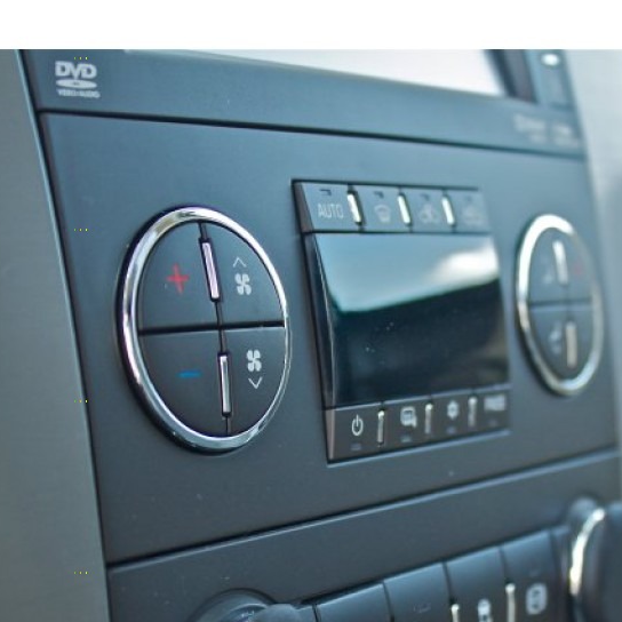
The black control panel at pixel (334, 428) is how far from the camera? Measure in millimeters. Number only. 488
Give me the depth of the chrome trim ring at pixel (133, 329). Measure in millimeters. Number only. 445
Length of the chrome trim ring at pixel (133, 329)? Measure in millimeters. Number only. 61
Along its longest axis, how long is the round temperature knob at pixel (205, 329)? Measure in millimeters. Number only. 63
